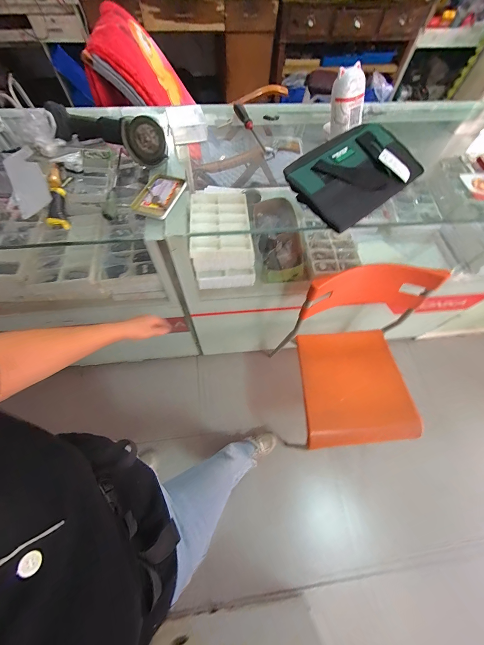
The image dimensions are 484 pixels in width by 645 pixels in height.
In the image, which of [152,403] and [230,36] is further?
[230,36]

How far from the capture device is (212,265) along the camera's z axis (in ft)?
2.36

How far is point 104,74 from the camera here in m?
0.94

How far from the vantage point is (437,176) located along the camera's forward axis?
0.94 m

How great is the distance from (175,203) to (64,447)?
51.6 cm

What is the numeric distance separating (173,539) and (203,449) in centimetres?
88.5

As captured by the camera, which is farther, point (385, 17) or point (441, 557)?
point (385, 17)

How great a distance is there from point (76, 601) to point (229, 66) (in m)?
2.78

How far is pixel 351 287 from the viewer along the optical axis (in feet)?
2.46

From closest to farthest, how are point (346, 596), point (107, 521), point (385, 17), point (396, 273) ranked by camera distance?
point (107, 521), point (396, 273), point (346, 596), point (385, 17)

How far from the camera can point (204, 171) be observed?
47.87 inches

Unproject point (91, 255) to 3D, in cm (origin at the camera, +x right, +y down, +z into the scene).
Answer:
(-42.5, -19.0, 70.1)

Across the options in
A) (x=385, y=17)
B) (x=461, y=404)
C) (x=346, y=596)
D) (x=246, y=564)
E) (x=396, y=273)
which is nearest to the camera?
(x=396, y=273)

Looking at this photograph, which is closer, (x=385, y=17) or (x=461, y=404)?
(x=461, y=404)

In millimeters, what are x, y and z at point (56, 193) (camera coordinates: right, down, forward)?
(-418, -292, 561)

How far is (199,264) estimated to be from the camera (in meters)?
0.71

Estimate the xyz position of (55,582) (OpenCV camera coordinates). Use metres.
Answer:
(-0.206, 0.287, 0.275)

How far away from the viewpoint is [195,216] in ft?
2.51

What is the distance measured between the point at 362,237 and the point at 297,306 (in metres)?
0.38

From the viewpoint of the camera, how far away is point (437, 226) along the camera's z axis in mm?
922

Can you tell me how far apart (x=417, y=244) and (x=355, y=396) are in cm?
61.1

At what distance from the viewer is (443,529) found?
112.3 cm

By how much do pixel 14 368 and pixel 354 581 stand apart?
138.2 centimetres
